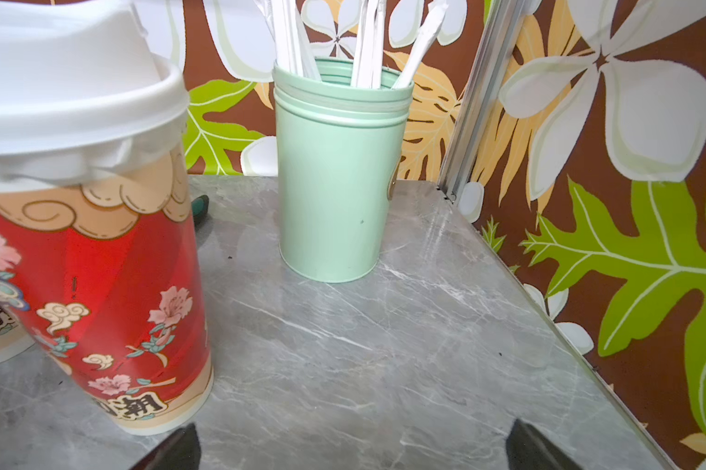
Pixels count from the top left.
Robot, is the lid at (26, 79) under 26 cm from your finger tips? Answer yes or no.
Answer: yes
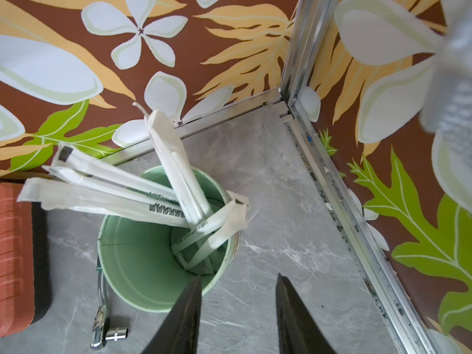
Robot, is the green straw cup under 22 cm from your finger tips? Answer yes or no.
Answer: yes
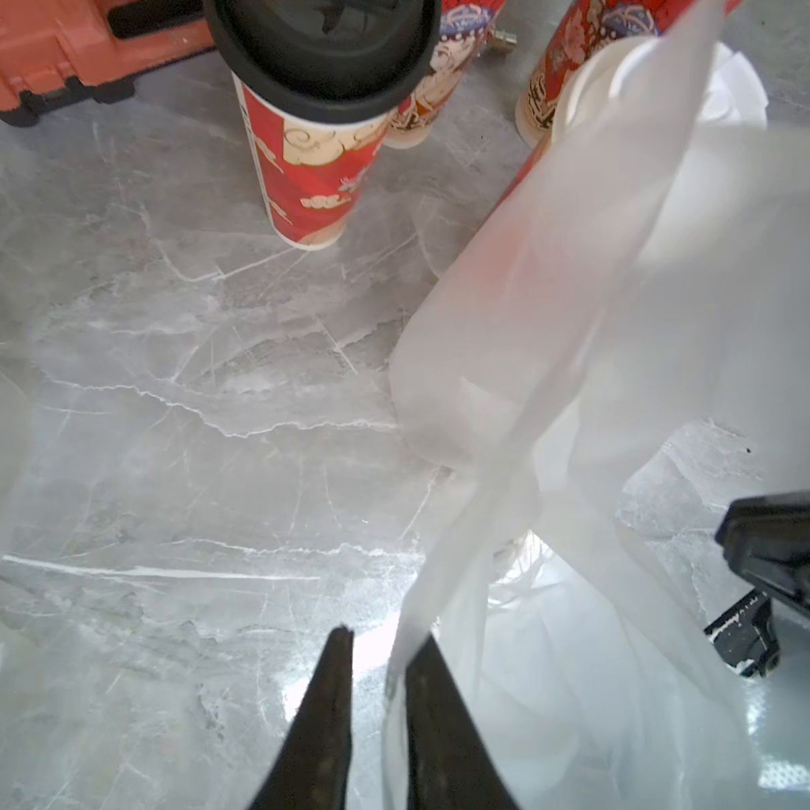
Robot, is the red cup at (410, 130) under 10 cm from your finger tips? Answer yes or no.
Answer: no
